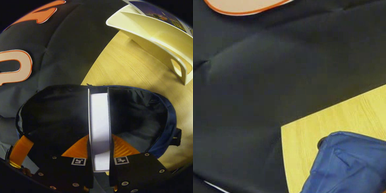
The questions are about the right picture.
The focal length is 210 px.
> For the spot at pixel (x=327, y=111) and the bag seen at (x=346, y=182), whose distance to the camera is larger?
The spot at pixel (x=327, y=111)
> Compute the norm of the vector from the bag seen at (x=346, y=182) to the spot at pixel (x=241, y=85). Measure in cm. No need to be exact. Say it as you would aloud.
Thirty-seven centimetres
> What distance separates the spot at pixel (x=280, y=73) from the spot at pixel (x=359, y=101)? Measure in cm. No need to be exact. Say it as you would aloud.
Twenty-six centimetres
